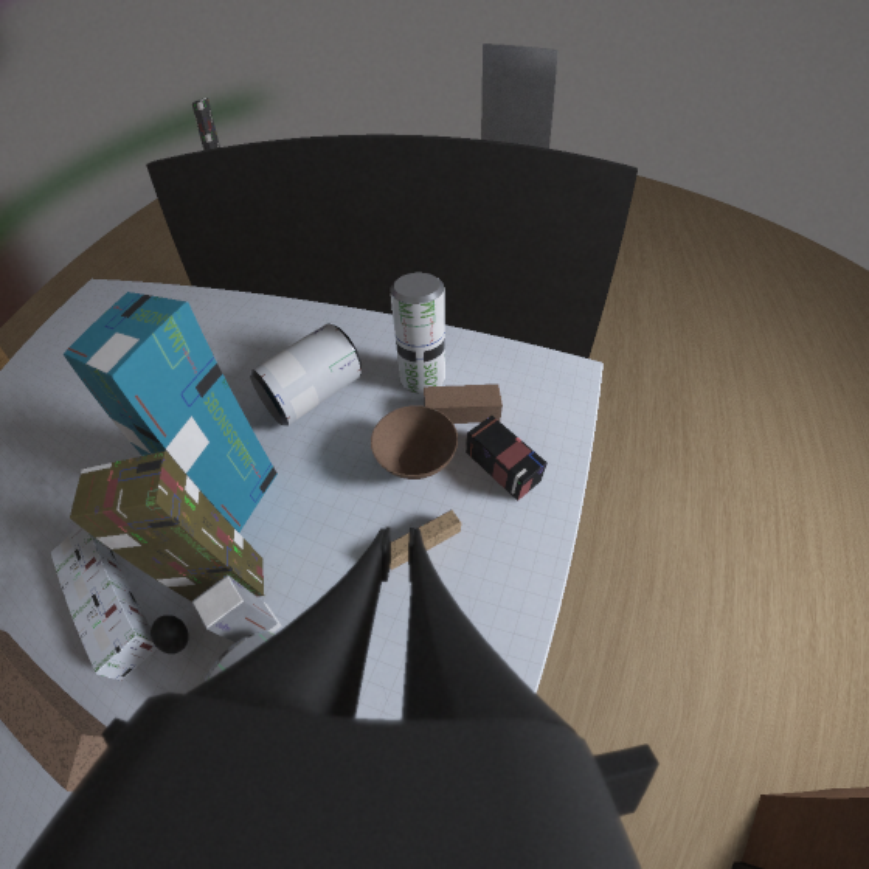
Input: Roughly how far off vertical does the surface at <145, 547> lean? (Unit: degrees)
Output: 0 deg
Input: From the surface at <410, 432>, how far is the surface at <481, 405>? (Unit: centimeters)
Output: 7.9 cm
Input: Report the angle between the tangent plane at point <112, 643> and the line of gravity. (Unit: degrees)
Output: 89 deg
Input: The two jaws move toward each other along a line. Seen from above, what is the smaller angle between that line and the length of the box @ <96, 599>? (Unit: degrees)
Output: 43 deg
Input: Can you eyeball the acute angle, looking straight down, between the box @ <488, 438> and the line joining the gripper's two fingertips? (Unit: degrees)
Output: 51 deg
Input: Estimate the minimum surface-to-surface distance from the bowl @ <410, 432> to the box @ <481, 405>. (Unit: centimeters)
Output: 0.9 cm
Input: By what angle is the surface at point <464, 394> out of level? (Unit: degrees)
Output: 0 deg
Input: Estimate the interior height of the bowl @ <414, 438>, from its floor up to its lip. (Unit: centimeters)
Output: 3.6 cm
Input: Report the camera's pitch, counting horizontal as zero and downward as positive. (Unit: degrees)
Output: 53 deg
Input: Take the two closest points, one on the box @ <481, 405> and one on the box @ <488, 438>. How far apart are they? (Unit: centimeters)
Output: 1.8 cm
